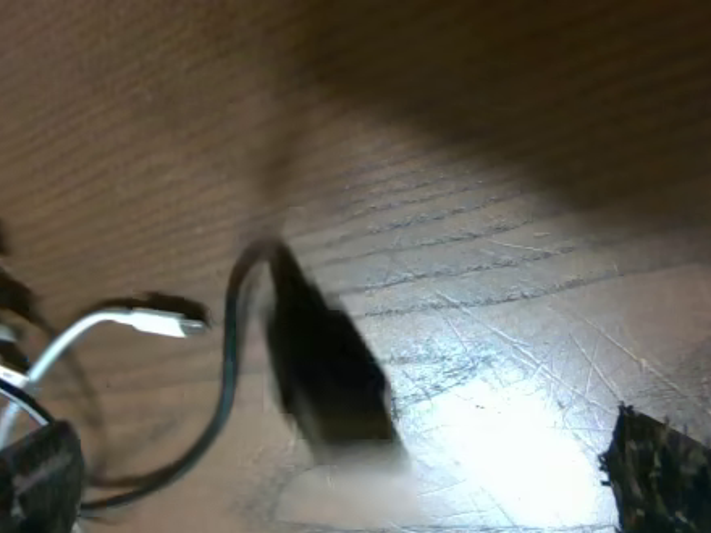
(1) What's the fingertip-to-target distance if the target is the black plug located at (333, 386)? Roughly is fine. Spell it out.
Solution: Seven centimetres.
